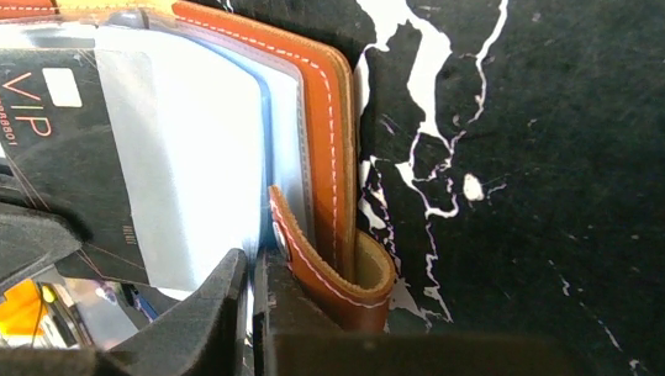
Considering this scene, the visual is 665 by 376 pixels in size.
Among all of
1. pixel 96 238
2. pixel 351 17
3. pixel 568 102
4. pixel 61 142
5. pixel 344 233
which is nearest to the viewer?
pixel 568 102

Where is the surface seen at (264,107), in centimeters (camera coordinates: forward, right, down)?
(10.7, -1.4, -1.6)

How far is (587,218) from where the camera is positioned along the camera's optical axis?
7.7cm

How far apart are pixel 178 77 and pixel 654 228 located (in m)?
0.10

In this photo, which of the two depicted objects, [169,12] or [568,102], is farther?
[169,12]

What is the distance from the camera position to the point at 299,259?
109 millimetres

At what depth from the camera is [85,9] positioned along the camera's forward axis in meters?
0.14

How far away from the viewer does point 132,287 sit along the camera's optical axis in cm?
35.9

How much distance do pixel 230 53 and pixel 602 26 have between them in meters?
0.07

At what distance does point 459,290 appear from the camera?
10.4 cm

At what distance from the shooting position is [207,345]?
78mm

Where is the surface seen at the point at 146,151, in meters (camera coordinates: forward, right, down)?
(0.142, -0.051, -0.010)

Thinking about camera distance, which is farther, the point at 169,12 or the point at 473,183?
the point at 169,12

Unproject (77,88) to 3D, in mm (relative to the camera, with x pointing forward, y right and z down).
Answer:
(134, -67, -26)

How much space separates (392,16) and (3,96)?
0.11 metres

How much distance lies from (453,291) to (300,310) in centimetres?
3.1

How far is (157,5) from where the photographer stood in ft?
0.43

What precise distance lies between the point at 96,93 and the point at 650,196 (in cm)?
12.1

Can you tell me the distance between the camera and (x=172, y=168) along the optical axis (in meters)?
0.14

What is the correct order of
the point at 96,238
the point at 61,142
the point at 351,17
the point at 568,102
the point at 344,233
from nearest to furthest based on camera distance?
the point at 568,102 < the point at 351,17 < the point at 344,233 < the point at 61,142 < the point at 96,238

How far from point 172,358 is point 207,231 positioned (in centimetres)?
8.2

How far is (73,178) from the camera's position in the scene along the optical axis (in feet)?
0.50

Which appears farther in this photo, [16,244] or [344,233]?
[16,244]
